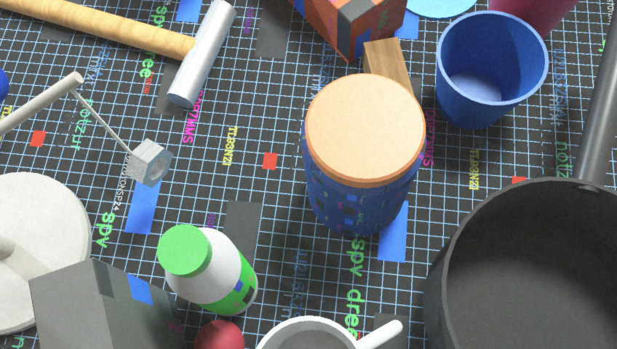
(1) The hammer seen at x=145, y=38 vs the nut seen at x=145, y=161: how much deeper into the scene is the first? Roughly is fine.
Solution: It's 12 cm deeper.
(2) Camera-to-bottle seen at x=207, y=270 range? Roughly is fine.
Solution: It's 32 cm away.
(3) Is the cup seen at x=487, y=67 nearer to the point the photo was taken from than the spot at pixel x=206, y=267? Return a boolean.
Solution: False
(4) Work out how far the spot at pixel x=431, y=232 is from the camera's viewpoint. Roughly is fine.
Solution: Maybe 46 cm.
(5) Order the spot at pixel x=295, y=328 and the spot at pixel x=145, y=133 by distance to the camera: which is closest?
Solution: The closer one is the spot at pixel x=295, y=328.
